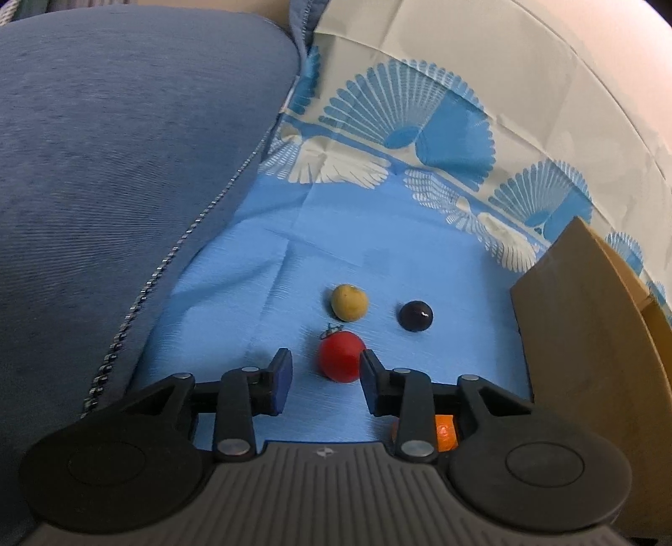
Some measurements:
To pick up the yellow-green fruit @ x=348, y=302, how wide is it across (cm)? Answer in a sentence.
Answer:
Side to side, the width of the yellow-green fruit @ x=348, y=302 is about 2.8 centimeters.
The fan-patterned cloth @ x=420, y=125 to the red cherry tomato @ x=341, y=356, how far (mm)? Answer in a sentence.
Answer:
The estimated distance from the red cherry tomato @ x=341, y=356 to the fan-patterned cloth @ x=420, y=125 is 373 millimeters.
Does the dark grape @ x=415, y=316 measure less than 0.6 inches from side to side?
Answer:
no
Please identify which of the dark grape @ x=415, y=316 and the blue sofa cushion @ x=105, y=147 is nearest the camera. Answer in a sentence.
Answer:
Comparing the dark grape @ x=415, y=316 and the blue sofa cushion @ x=105, y=147, the smaller distance from the camera belongs to the blue sofa cushion.
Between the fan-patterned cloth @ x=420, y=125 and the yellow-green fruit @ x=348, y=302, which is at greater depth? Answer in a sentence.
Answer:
Depth comparison of the fan-patterned cloth @ x=420, y=125 and the yellow-green fruit @ x=348, y=302: the farther is the fan-patterned cloth.
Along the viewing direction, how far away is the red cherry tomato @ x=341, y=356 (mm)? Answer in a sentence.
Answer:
The estimated depth of the red cherry tomato @ x=341, y=356 from the camera is 181 millimeters.
